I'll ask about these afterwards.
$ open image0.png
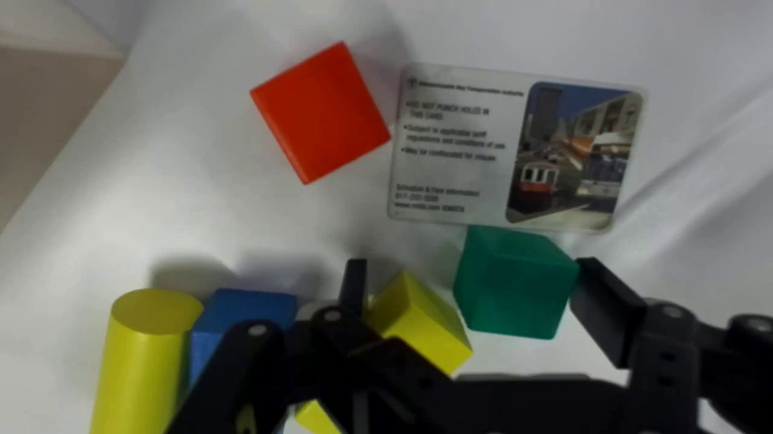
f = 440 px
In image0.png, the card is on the right.
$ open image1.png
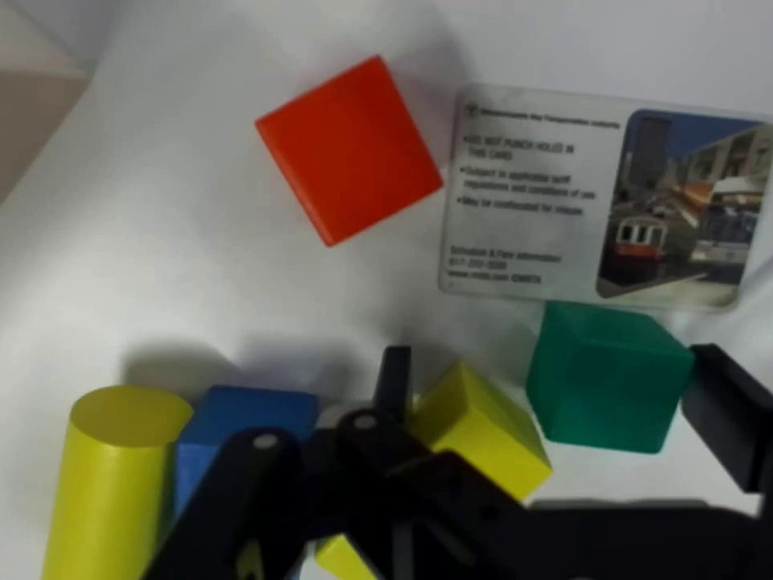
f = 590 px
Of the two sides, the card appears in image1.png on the right.
